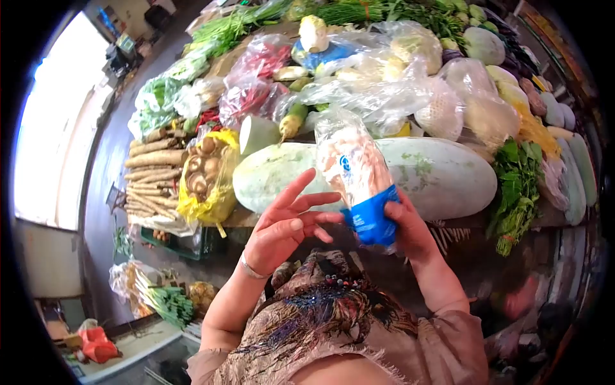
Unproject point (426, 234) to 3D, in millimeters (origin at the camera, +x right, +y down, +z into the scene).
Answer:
(174, 64, 268)

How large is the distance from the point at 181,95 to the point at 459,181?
40.36 inches

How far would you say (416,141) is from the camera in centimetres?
37.5

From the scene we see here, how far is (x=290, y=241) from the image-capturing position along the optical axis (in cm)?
28.5

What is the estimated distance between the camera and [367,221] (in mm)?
246

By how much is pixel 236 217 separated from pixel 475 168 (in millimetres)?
705

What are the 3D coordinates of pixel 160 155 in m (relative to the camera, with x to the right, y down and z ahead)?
(-0.612, -0.149, 0.589)

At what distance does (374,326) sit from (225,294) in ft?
0.779

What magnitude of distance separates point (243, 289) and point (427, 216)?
1.252ft

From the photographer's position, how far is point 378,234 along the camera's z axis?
244 mm

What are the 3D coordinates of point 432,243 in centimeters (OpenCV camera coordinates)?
(19.0, 8.2, 27.2)

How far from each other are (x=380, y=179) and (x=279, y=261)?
0.609ft

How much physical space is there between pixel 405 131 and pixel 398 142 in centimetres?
11.6

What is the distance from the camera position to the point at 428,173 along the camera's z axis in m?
0.349

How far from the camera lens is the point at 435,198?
354 millimetres

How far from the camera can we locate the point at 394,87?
0.330 meters

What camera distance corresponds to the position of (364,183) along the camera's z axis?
0.244m

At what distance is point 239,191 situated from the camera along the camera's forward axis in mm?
491
